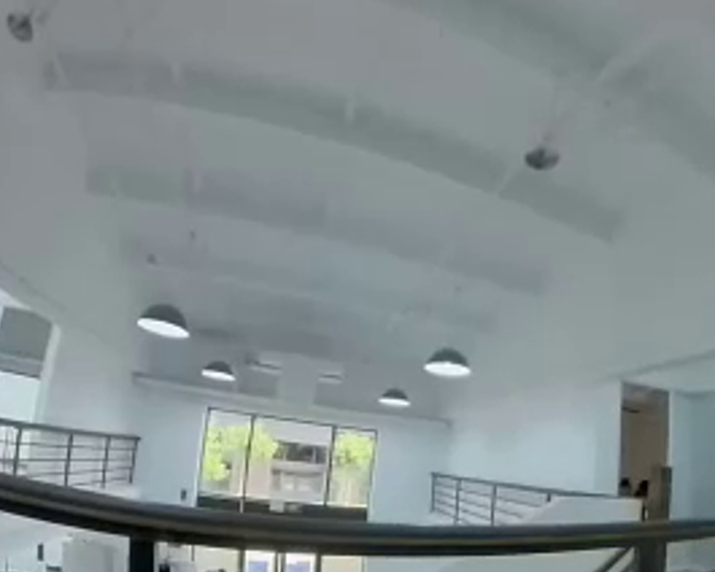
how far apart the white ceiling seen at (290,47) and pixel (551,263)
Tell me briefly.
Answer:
Looks like 3.73 m.
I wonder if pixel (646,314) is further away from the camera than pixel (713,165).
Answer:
yep
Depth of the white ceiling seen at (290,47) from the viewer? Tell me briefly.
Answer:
The camera is 3.26 m from the white ceiling seen at (290,47).
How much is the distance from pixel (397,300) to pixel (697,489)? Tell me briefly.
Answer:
Straight line: 5.17 m.
